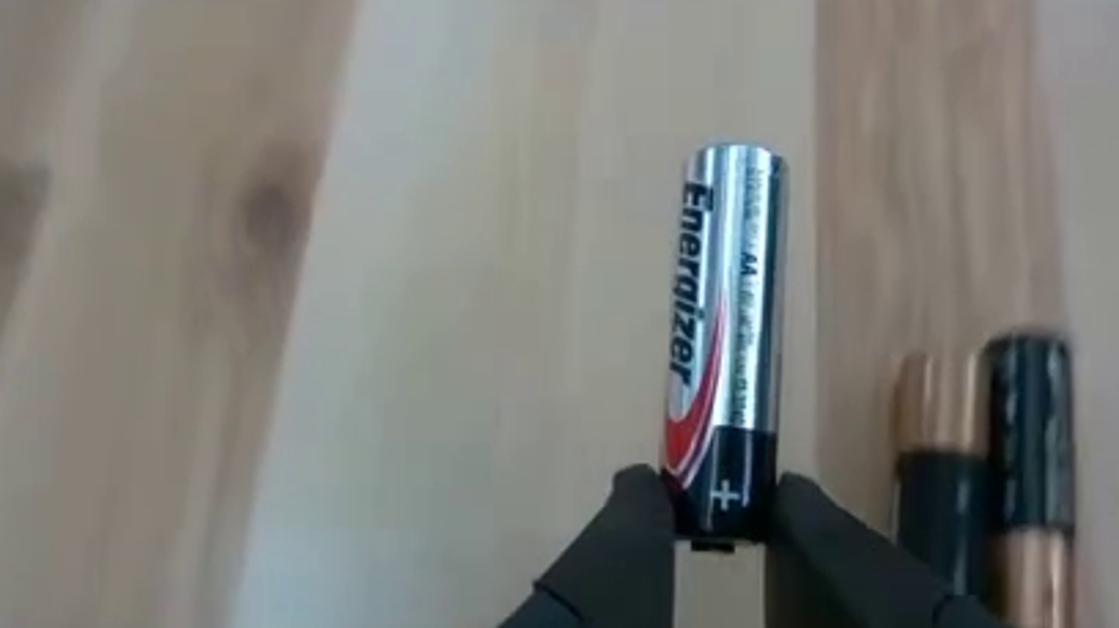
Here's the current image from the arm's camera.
Q: How long is it, the silver-and-black AA battery seen at (719, 434)? [mm] A rough figure will do. Tell me briefly.
A: About 49 millimetres, I think.
Q: The silver-and-black AA battery seen at (719, 434) width? [mm] A rough figure will do. Tell me briefly.
A: Just about 13 millimetres.
Q: How far back from the lens is the silver-and-black AA battery seen at (719, 434)? [mm] A rough figure will do. Answer in a sentence.
A: It's about 100 millimetres away.
